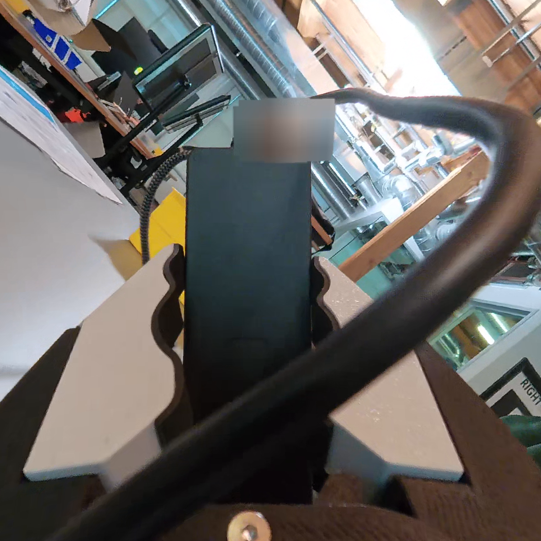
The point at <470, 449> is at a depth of 6.5 centimeters.
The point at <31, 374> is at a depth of 7.6 centimeters.
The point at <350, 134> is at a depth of 478.7 centimeters.
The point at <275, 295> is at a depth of 12.6 centimeters.
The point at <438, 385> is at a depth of 7.8 centimeters.
